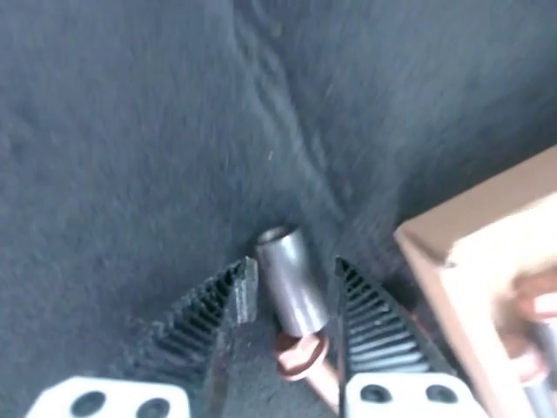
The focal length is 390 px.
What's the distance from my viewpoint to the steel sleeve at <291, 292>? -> Estimated at 0.131 m.
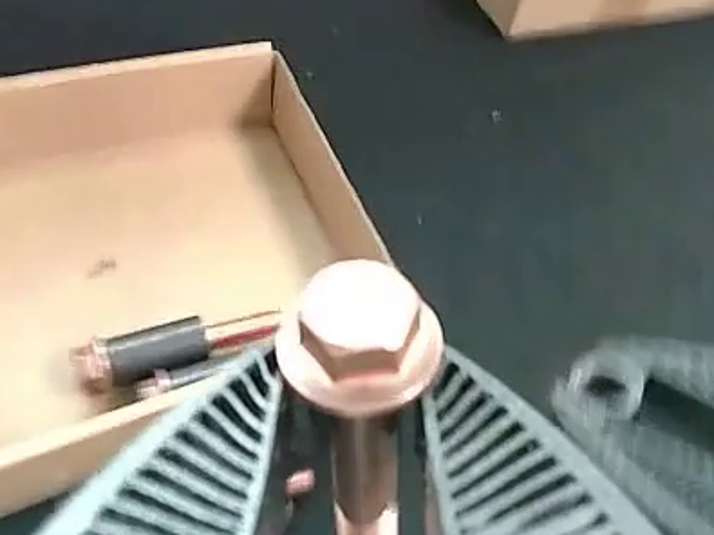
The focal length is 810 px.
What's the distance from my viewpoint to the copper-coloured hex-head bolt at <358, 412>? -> Estimated at 0.109 m.
